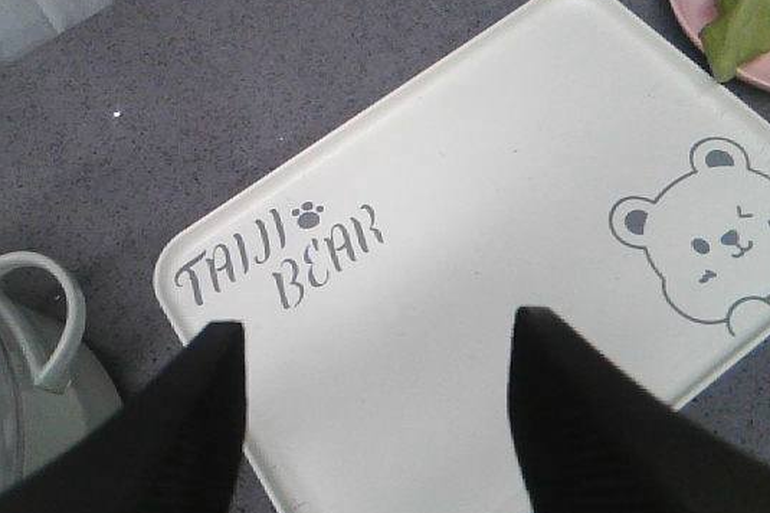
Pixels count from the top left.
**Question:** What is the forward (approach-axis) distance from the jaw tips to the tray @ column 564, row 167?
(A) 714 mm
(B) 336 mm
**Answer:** (B) 336 mm

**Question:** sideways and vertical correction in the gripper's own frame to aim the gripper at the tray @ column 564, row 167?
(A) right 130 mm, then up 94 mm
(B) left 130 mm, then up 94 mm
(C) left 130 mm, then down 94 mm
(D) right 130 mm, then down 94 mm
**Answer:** (D) right 130 mm, then down 94 mm

